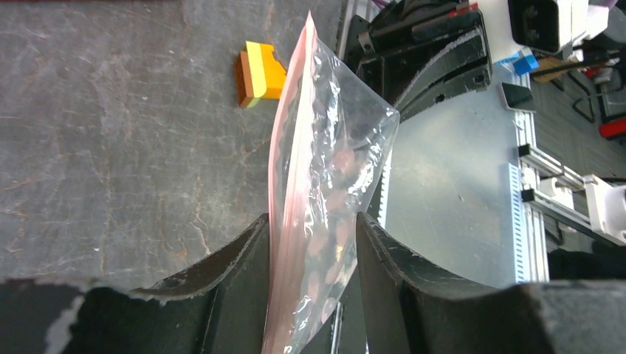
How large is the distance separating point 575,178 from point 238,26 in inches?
33.39

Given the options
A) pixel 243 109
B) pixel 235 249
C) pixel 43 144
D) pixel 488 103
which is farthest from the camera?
pixel 488 103

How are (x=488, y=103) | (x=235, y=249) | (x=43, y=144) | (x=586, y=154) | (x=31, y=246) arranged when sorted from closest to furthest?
(x=235, y=249) → (x=31, y=246) → (x=43, y=144) → (x=488, y=103) → (x=586, y=154)

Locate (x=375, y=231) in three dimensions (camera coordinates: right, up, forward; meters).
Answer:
(0.021, -0.019, 0.114)

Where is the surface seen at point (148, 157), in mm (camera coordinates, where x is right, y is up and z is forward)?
(-186, 22, 346)

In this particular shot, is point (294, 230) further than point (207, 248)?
No

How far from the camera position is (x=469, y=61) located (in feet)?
0.787

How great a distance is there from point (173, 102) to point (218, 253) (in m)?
0.331

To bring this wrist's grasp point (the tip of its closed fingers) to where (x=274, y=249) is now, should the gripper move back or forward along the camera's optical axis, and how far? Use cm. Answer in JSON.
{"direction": "back", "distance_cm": 1.8}

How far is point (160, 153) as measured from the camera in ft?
1.160

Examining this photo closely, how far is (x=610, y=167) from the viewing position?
3642mm

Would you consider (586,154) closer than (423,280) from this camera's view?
No

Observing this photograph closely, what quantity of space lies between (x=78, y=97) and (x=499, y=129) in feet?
2.541

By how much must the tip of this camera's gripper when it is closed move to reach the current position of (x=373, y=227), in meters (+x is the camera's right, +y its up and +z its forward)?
(0.023, 0.000, -0.029)

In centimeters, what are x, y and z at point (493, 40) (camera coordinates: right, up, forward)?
(13.7, 10.7, 24.6)

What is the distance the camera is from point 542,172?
0.769 metres

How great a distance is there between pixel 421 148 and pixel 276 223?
0.488 metres

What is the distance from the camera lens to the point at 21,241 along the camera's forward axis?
10.94 inches

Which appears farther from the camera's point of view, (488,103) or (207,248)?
(488,103)

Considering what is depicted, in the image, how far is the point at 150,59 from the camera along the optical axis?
373mm

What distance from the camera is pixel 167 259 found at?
331mm

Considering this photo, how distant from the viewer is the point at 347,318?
41.4 centimetres

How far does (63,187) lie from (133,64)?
6.12 inches

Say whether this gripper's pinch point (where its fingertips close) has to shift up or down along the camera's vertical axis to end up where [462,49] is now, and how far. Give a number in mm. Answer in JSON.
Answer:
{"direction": "up", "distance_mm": 113}

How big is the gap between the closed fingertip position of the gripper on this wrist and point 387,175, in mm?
383

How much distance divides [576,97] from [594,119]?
1.327 feet

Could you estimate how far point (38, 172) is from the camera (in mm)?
296
